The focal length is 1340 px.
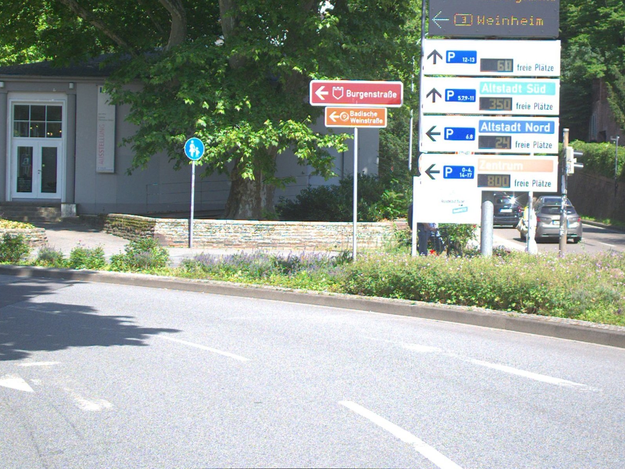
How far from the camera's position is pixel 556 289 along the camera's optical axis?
56.1 ft

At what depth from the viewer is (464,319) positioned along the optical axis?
17.6 m

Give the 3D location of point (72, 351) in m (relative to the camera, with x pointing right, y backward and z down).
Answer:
(-2.54, -14.10, 1.23)

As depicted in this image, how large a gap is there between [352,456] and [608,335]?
24.8 ft

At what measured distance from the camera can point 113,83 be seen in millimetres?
47820

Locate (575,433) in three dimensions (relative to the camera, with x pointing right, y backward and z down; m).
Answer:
(1.78, -9.06, 1.33)

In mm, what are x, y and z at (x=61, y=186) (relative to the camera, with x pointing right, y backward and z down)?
(-9474, -50435, -1794)

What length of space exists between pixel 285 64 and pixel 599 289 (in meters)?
25.0

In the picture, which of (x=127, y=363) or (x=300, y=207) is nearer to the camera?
(x=127, y=363)

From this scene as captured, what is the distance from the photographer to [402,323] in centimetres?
1746

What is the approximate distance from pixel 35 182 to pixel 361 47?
22.4 meters

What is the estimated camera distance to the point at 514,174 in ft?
68.8

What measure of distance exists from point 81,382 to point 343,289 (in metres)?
9.80

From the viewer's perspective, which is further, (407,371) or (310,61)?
(310,61)

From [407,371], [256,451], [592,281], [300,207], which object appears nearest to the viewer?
[256,451]

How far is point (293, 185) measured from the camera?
41.8m

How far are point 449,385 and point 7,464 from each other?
4.59 metres

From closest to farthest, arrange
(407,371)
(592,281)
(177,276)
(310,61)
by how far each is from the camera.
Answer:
(407,371), (592,281), (177,276), (310,61)

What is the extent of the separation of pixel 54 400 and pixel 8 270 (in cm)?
1646

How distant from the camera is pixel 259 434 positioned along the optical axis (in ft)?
29.5

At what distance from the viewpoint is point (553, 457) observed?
8.30 meters

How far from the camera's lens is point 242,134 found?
129ft

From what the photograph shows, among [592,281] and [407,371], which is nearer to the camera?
[407,371]
